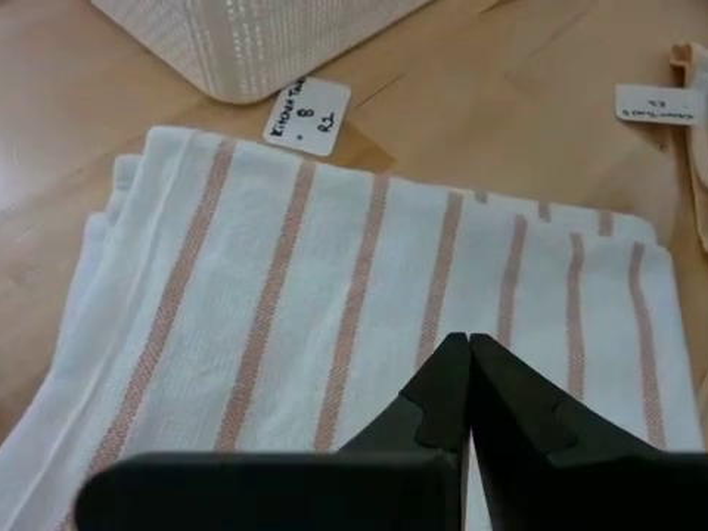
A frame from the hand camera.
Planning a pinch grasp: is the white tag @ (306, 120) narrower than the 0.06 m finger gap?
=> Yes
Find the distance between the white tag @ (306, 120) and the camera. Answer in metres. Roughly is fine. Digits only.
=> 0.25
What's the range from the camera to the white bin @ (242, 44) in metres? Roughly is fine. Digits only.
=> 0.21
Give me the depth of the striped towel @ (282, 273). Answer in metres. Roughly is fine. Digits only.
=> 0.20
